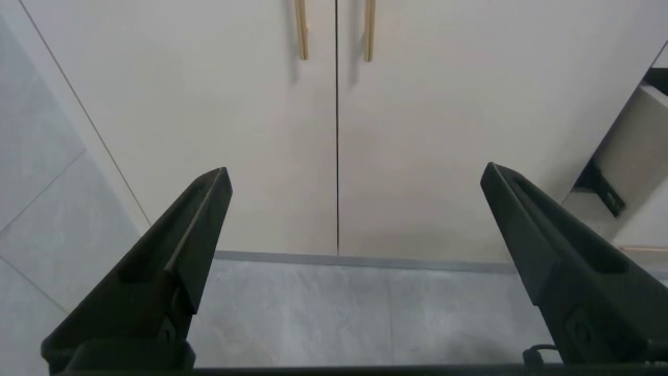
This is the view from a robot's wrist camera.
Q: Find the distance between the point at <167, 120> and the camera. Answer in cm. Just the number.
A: 48.2
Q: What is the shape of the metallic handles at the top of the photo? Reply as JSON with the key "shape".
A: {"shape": "long thin bar"}
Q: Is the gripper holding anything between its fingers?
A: No, there is nothing between the gripper's fingers.
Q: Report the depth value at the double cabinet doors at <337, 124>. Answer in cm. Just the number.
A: 48.2
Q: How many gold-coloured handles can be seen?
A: There are two gold-coloured handles.
